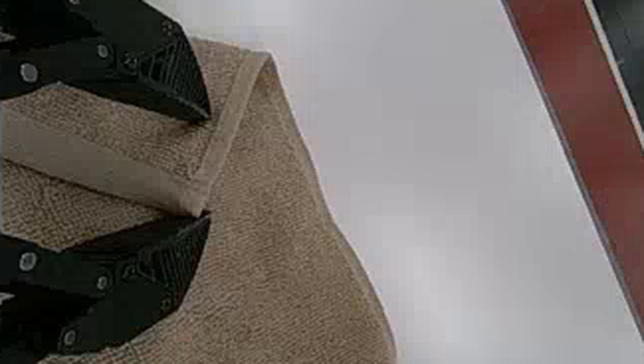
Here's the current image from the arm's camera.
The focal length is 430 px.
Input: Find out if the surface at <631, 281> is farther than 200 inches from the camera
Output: No.
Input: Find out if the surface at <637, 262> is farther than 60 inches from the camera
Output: Yes.
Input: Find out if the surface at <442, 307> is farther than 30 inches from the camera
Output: No.
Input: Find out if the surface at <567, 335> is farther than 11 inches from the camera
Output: Yes.
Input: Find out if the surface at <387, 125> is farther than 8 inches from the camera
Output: Yes.
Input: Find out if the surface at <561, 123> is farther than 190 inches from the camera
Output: No.
